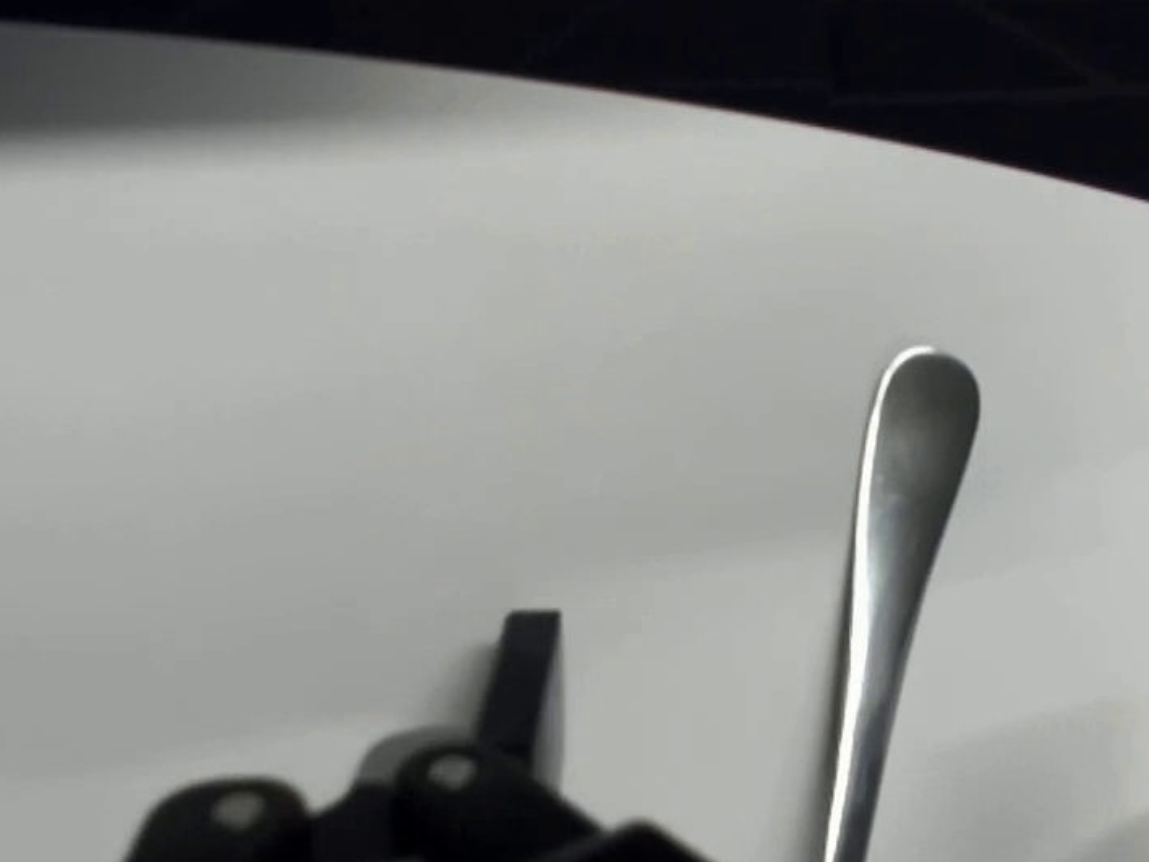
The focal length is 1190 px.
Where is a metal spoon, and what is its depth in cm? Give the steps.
Location: (901, 535)
Edge pixels: (825, 807), (941, 352)
Apparent size = √((941 − 825)² + (807 − 352)²) = 470 px
Real size ≈ 7.6 cm
Distance = focal length × real size / apparent size = 1190 × 7.6 / 470 = 19.2 cm
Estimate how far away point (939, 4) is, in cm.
118.3
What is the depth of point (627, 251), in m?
0.179
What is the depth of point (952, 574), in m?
0.192
